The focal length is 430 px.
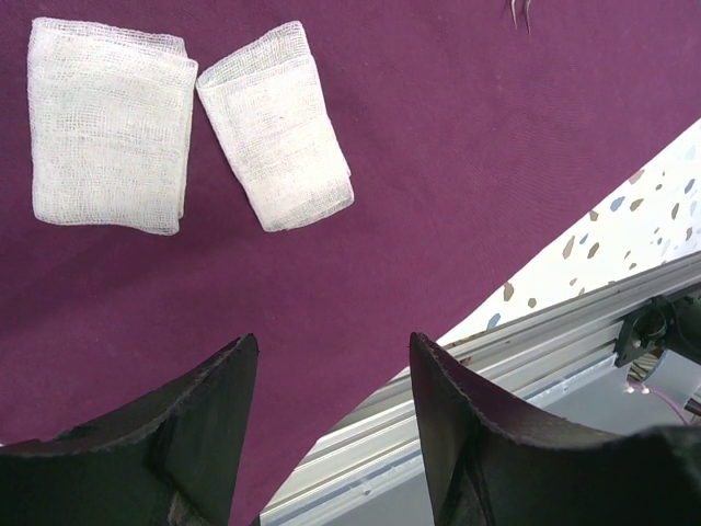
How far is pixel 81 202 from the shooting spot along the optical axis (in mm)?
149

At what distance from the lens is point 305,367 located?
0.242m

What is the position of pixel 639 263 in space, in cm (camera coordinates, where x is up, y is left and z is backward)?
(0.3, -28.0, -42.1)

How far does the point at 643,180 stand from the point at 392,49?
28.1 centimetres

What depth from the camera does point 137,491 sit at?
0.209 feet

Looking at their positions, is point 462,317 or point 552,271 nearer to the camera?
point 462,317

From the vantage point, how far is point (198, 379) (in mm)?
99

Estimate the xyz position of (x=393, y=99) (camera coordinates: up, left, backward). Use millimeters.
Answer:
(78, -17, -199)

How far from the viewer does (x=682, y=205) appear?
418 millimetres

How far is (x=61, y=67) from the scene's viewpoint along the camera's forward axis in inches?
5.21

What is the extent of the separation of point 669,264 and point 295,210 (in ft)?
1.503

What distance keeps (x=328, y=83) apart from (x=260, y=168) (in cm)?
4.6

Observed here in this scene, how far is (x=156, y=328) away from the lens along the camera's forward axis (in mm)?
185

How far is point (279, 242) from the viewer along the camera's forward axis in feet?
0.656

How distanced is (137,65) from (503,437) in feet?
0.507

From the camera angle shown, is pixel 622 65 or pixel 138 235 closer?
pixel 138 235

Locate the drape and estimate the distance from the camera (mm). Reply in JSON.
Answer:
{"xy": [438, 164], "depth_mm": 230}

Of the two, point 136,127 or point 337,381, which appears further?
point 337,381
